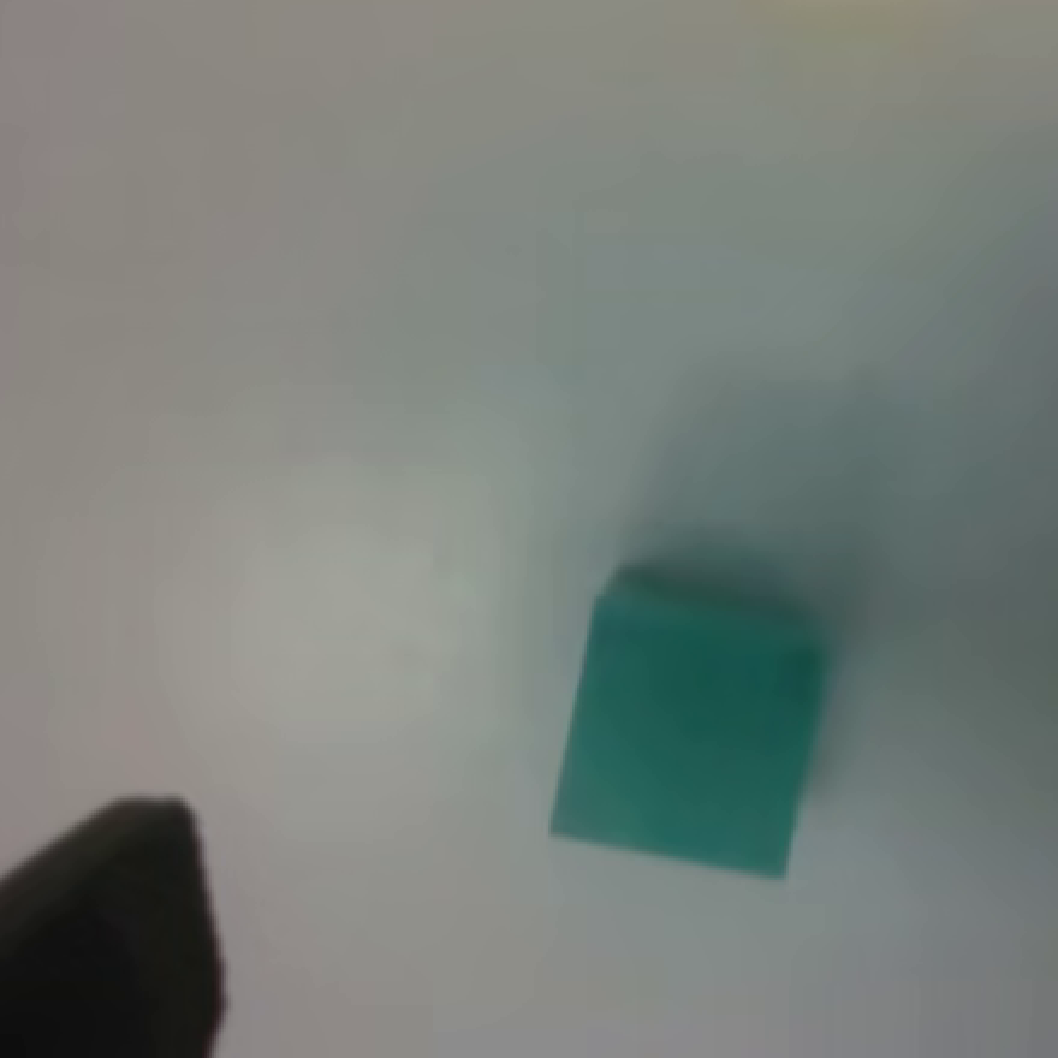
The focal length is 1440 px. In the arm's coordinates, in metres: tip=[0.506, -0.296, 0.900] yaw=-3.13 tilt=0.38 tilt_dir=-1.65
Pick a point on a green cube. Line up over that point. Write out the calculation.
Green cube: at (691, 724)
Where the gripper would land: (737, 668)
Error right in the image ≈ -0.007 m
Error up in the image ≈ -0.009 m
Image right, in the arm's axes = (cos(yaw), sin(yaw)) = (cos(-3.13), sin(-3.13)) = (-1.000, -0.012)
Image up, in the arm's axes = (-sin(yaw), cos(yaw)) = (0.012, -1.000)
Move = error right × image right + error up × image up = -0.007 × (-1.000, -0.012) + (-0.009) × (0.012, -1.000) = (0.007, 0.009) m
New position = tip + move = (0.506, -0.296) + (0.007, 0.009) = (0.513, -0.287) m
Length of the move = √(0.007² + 0.009²) = 0.011 m
Lined up before the move (within 0.02 m)? 0.011 < 0.02, so yes
